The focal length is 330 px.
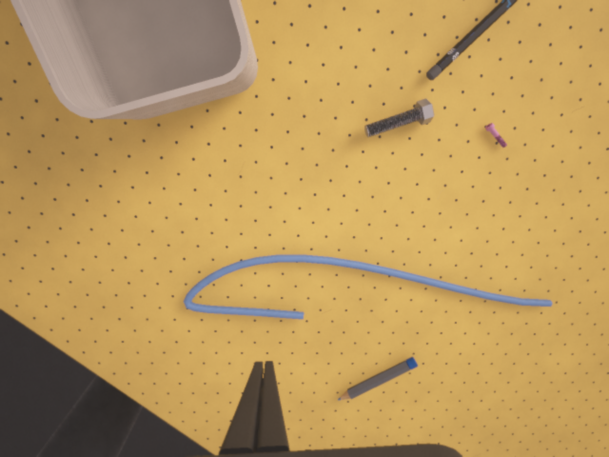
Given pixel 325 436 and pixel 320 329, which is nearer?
pixel 320 329

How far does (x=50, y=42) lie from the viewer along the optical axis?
0.18m

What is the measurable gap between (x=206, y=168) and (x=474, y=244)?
0.787ft

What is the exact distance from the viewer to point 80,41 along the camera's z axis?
207mm

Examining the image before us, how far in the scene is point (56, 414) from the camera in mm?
1421

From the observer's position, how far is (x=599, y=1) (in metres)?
0.24

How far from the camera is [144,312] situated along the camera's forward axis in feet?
0.96

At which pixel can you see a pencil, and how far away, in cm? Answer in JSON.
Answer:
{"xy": [380, 379], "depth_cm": 32.1}

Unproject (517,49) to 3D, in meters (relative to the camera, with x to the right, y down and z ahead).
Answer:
(0.158, -0.134, 0.243)

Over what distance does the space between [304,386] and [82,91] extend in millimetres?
306

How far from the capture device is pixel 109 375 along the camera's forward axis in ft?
1.02

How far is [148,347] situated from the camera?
0.999ft

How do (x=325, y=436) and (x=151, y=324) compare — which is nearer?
(x=151, y=324)

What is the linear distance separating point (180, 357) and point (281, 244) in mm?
150

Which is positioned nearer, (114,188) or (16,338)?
(114,188)

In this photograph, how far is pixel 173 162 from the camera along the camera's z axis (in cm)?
25.4

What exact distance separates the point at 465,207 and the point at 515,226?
2.02 inches

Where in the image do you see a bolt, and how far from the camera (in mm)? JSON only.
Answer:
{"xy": [402, 118], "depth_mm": 242}

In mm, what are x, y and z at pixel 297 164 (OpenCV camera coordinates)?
(-6, -51, 260)
